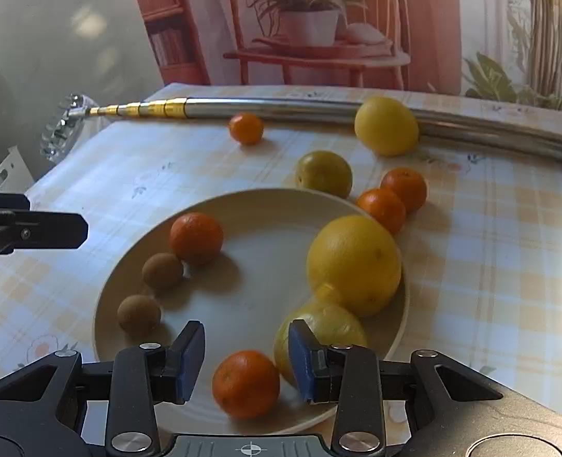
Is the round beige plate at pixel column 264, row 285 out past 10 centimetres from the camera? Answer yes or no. yes
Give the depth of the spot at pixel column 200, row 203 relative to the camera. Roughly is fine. 30 centimetres
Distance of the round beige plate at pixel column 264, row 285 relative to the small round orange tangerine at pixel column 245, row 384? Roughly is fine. 10 centimetres
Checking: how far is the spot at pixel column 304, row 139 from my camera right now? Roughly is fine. 41 centimetres
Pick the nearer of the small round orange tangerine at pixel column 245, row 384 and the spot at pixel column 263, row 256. the small round orange tangerine at pixel column 245, row 384
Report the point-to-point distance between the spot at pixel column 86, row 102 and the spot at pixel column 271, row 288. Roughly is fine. 64 centimetres
